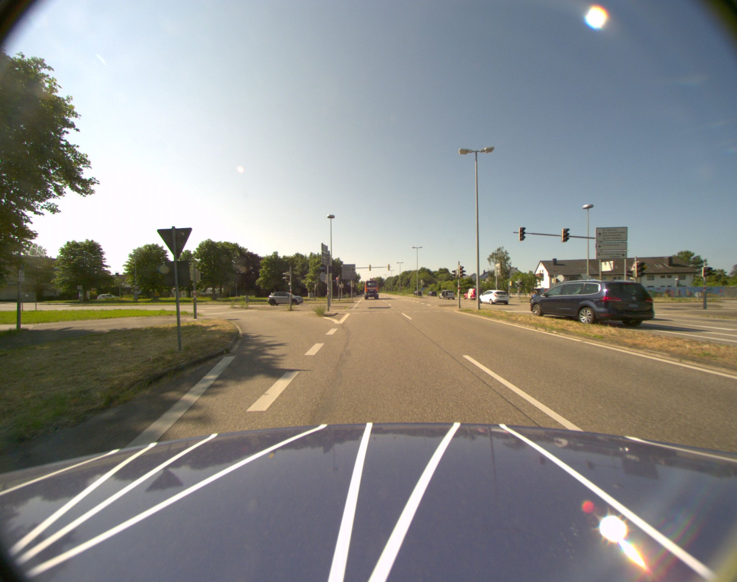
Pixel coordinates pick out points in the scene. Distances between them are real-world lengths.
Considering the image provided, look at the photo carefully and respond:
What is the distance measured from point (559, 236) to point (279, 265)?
46339 mm

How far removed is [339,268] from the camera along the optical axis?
255 ft

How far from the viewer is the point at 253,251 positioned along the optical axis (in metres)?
69.2

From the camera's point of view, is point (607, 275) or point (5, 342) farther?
point (607, 275)

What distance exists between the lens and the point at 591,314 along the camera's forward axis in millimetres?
9567

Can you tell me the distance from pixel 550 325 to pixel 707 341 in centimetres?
366

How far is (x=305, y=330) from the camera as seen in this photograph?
37.3 feet

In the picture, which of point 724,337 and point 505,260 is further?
point 505,260

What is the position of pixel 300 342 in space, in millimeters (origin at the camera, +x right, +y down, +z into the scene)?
(-2335, 1607, 8633)

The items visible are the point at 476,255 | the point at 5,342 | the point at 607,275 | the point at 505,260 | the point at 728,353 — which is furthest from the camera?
the point at 607,275

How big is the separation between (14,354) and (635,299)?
19952mm

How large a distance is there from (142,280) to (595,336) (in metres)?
61.9

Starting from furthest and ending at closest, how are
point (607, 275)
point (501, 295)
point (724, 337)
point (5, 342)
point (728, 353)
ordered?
point (607, 275) → point (501, 295) → point (5, 342) → point (724, 337) → point (728, 353)

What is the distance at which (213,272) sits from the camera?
49989 millimetres

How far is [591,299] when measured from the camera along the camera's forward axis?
968cm

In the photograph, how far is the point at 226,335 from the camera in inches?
376

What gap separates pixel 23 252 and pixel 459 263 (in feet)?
77.5

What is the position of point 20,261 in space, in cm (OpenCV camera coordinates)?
(-1585, -147, 1174)

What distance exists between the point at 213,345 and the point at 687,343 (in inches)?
517

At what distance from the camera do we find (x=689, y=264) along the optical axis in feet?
256

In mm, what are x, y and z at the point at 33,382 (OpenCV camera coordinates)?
(-6238, 1637, 4797)

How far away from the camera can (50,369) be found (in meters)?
5.69

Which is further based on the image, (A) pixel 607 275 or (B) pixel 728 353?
(A) pixel 607 275
